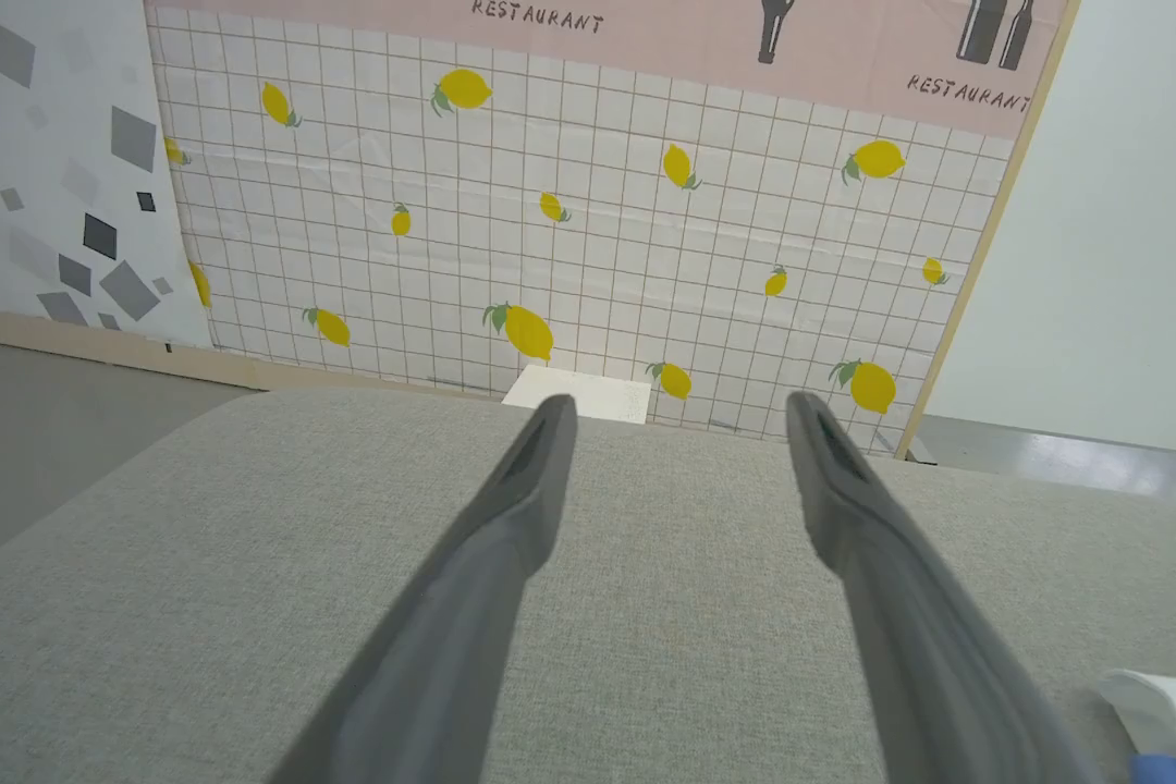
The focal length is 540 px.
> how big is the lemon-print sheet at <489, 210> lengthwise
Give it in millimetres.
Around 1217 mm long.
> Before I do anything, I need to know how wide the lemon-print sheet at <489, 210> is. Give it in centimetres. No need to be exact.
Roughly 45 cm.
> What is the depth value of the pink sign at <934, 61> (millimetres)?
I'd estimate 686 mm.
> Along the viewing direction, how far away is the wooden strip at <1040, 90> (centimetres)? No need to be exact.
I'd say 69 cm.
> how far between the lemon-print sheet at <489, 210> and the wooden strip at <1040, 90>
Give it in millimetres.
About 777 mm apart.
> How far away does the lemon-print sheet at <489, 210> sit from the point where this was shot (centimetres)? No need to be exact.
Close to 80 cm.
